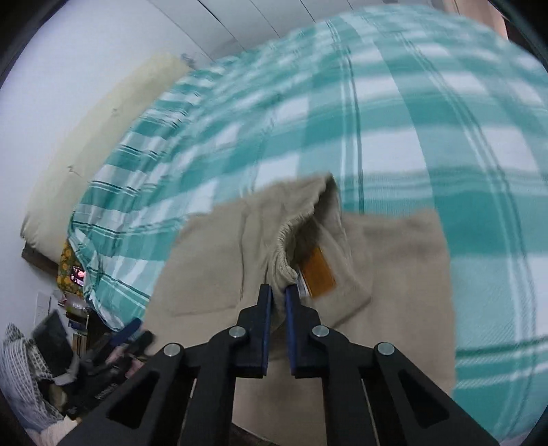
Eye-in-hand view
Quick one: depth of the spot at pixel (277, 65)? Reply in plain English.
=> Looking through the camera, the spot at pixel (277, 65) is about 58.8 centimetres away.
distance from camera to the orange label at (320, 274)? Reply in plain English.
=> From the lens, the orange label at (320, 274) is about 17.0 centimetres away.
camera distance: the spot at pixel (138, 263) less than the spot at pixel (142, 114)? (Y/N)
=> Y
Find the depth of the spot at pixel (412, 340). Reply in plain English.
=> From the lens, the spot at pixel (412, 340) is about 12.0 centimetres away.
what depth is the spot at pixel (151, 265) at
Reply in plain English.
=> From the viewpoint of this photo, the spot at pixel (151, 265) is 39.2 centimetres away.
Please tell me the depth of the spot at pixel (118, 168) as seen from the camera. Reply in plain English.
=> The camera depth at the spot at pixel (118, 168) is 63.8 centimetres.
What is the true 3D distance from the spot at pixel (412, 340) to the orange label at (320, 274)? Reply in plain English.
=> The spot at pixel (412, 340) and the orange label at (320, 274) sit about 9.4 centimetres from each other.
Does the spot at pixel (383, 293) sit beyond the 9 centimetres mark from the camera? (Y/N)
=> Y
